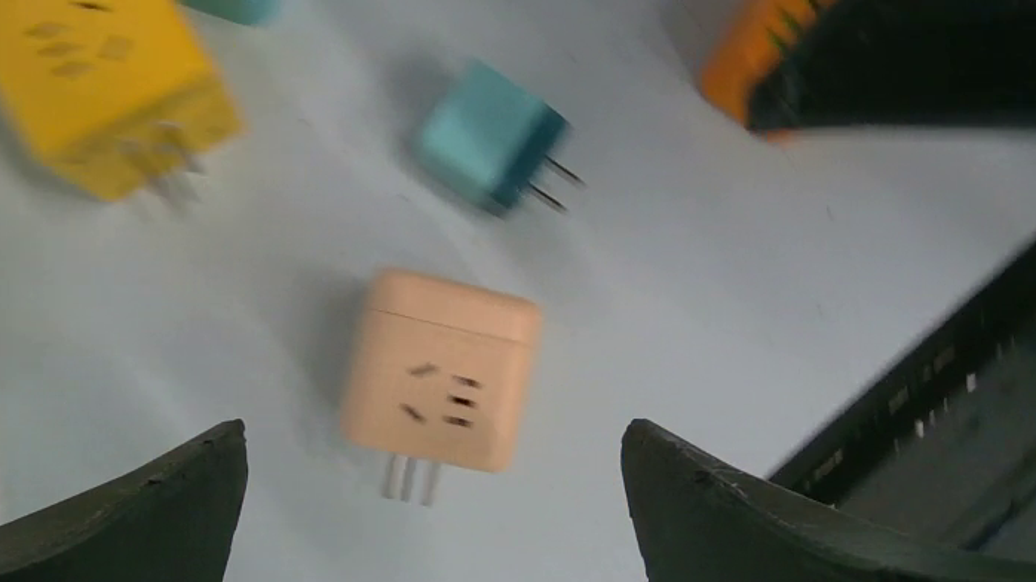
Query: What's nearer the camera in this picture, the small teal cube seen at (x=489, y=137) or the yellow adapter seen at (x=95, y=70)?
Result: the yellow adapter
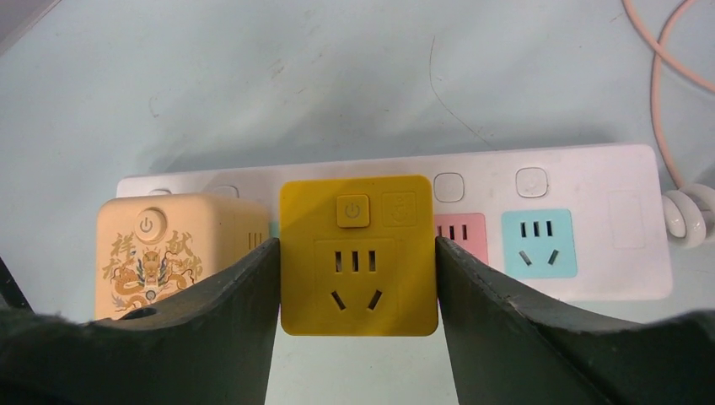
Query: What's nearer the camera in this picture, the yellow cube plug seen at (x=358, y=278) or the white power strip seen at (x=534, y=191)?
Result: the yellow cube plug
